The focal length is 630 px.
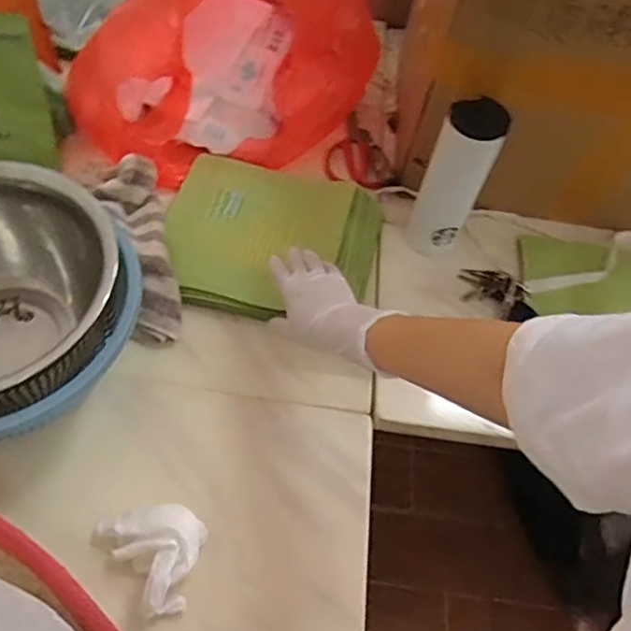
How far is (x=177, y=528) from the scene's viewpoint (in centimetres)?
58.6

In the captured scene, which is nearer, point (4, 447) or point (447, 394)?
point (447, 394)

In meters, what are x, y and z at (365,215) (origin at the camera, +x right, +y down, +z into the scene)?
(0.068, -0.137, 0.852)

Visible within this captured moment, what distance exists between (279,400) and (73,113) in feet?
1.646

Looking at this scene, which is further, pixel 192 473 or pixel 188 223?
pixel 188 223

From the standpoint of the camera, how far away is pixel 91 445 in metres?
0.663

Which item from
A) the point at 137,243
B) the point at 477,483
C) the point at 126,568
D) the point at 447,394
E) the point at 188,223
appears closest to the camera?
the point at 447,394

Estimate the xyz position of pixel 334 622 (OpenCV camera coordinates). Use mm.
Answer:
(16, 286, 611)

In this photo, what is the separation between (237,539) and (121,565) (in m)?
0.113

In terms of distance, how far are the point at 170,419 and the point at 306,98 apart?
49.7cm

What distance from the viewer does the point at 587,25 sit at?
0.642 meters

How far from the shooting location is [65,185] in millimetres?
660

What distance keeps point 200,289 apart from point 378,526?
837mm

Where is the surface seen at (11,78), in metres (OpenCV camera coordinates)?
(-0.391, -0.304, 0.763)

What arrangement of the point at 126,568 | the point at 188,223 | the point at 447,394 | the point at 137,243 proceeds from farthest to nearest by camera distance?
the point at 188,223 → the point at 137,243 → the point at 126,568 → the point at 447,394

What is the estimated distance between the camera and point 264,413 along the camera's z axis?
2.313 feet

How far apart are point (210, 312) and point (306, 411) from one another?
168mm

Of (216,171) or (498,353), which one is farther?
(216,171)

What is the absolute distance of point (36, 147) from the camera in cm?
83.4

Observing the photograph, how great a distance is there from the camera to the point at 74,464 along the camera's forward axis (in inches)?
25.56

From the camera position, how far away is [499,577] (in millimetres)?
1352

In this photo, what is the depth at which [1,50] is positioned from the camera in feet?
2.410

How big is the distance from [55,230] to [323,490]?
0.398 m
